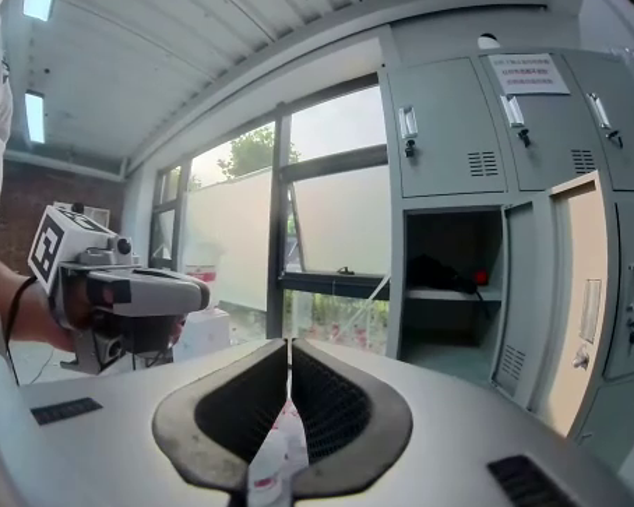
Say the depth of the spot at (306, 43). Roughly is fine. Roughly 1066 mm.
Say the depth of the spot at (380, 314). Roughly is fine. Roughly 1333 mm.
Say the depth of the spot at (246, 324). Roughly is fine. Roughly 1801 mm.
